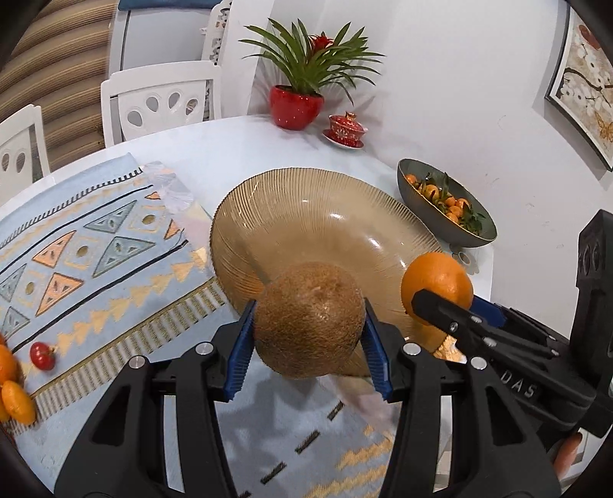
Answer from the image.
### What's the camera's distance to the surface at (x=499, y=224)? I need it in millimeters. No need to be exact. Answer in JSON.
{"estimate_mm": 468}

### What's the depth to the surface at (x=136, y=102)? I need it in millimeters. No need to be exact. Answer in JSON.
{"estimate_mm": 410}

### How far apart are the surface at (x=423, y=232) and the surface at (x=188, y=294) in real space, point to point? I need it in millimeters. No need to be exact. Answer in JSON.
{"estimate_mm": 296}

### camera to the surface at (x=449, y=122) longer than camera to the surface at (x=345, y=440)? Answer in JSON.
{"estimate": true}

